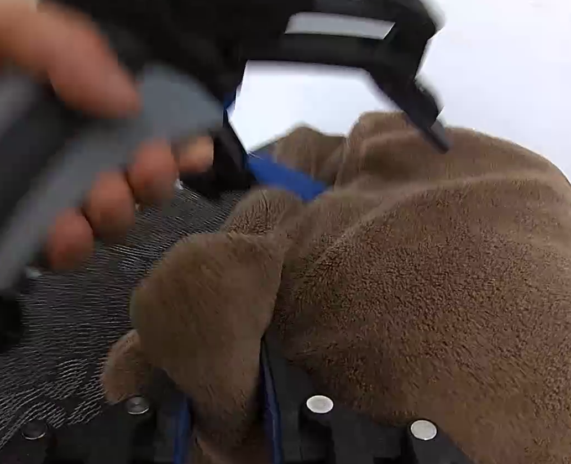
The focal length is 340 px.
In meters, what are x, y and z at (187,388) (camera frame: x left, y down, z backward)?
(0.025, 0.042, -0.081)

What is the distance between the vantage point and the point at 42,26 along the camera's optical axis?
6.3cm

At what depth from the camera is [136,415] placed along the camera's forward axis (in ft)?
0.222

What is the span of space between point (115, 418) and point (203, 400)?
24mm

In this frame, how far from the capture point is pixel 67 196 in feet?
0.270

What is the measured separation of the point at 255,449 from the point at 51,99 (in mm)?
120

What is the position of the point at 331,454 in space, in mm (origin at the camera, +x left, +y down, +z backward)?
(-12, 47, -61)

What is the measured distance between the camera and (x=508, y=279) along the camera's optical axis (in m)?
0.100

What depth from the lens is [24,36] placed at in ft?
0.203

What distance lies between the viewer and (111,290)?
269 millimetres

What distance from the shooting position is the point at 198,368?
8.2cm

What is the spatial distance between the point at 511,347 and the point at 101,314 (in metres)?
0.277

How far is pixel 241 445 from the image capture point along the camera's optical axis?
0.277 ft

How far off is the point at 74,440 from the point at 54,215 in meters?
0.061

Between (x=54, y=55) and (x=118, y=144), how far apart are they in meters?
0.035

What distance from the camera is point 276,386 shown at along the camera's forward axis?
0.276 feet

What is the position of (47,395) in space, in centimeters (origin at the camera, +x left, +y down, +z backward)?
(16.8, 12.1, -18.2)
